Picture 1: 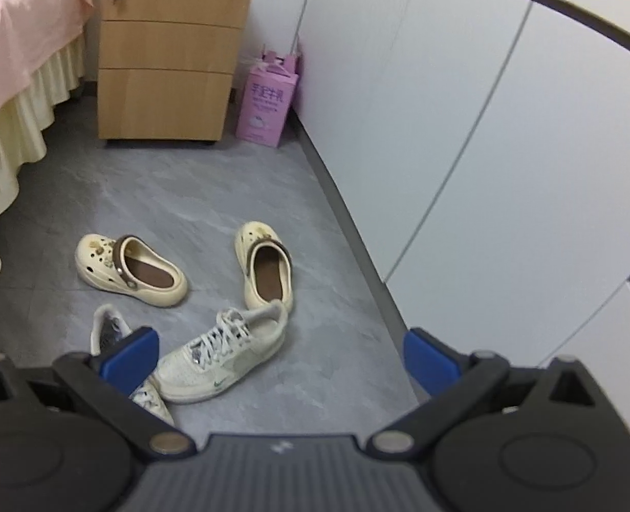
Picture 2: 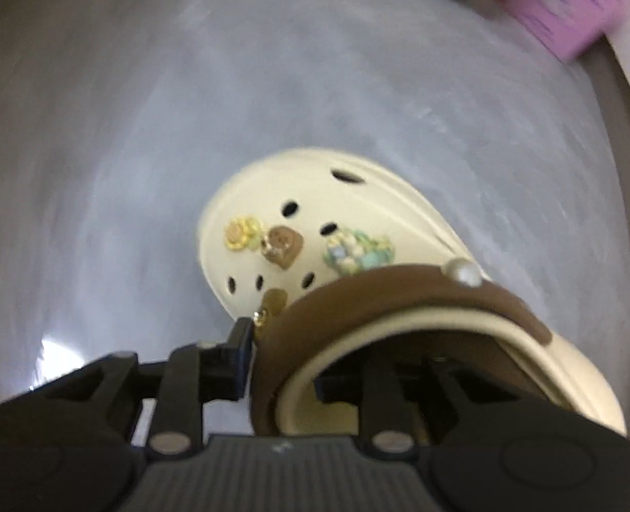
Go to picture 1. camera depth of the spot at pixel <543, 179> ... 0.47 metres
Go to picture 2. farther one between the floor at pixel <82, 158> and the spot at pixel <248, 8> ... the spot at pixel <248, 8>
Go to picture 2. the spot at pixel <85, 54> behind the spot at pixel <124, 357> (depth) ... 0.16 metres
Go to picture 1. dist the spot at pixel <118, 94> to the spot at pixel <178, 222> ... 0.43 metres
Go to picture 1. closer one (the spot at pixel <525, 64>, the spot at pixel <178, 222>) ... the spot at pixel <525, 64>
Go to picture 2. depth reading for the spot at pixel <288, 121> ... 0.30 metres
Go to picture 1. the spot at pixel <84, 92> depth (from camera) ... 1.20 metres
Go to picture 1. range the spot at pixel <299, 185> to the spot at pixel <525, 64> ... 0.81 metres
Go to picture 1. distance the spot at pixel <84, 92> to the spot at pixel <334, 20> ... 0.98 metres
